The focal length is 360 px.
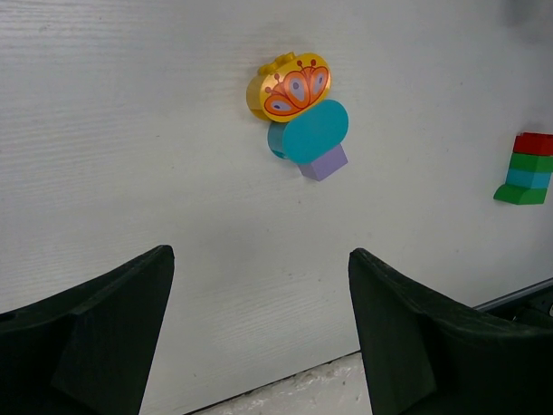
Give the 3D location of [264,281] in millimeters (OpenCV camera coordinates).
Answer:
(-11, 70, 335)

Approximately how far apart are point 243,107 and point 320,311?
8.68 inches

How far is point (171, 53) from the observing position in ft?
0.84

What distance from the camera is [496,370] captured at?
0.05 metres

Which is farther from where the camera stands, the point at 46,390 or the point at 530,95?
the point at 530,95

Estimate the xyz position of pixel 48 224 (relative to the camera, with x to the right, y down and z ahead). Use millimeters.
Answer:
(-165, 12, 251)

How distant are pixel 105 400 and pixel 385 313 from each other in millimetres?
78

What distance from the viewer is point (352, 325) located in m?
0.39

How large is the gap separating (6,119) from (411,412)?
27.5cm

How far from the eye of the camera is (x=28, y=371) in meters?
0.06

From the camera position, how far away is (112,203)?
0.870 feet

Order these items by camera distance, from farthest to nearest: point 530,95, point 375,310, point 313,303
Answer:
point 530,95, point 313,303, point 375,310

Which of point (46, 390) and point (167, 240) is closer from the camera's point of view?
point (46, 390)

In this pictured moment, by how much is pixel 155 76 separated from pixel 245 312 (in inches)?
8.59

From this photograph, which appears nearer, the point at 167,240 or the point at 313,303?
the point at 167,240

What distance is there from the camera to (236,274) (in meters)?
0.32

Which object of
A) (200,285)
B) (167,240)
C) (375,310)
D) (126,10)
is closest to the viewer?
(375,310)

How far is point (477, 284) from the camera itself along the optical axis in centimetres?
46.4

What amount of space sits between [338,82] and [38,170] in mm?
247

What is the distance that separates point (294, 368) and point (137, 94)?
307 millimetres

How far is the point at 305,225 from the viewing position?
0.34 metres

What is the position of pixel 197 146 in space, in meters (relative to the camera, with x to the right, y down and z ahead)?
(-0.062, -0.048, 0.280)

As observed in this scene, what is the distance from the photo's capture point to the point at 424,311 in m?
0.08
